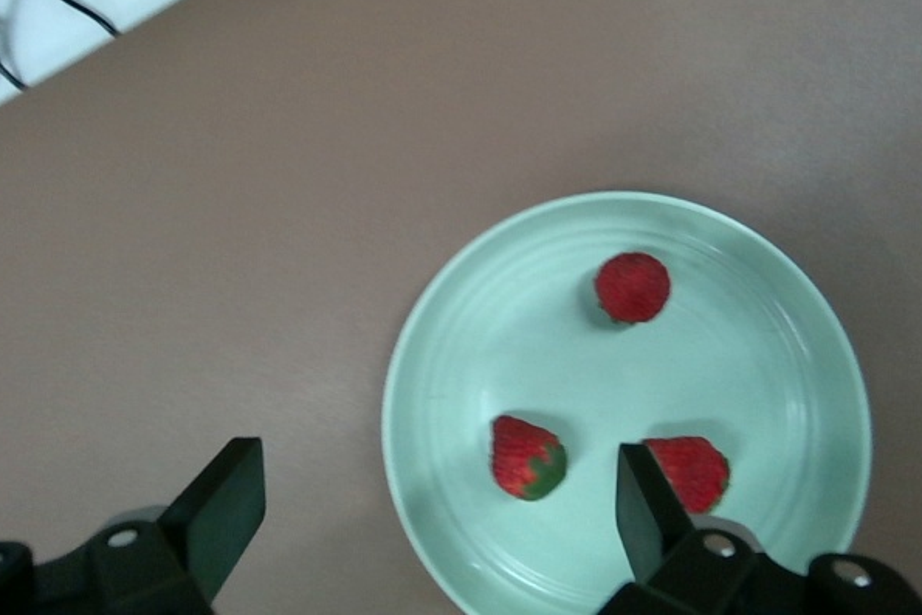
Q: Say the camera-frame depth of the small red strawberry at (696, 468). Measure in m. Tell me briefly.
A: 0.243 meters from the camera.
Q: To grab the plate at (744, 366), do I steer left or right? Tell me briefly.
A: It's right for the plate.
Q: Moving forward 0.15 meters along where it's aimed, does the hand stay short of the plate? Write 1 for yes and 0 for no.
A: 0
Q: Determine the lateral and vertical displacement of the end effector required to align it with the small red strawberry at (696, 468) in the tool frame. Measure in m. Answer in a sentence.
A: The gripper should go 0.098 meters to the right and 0.033 meters down.
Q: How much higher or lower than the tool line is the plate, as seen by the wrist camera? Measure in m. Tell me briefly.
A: Offset is 0.002 meters up.
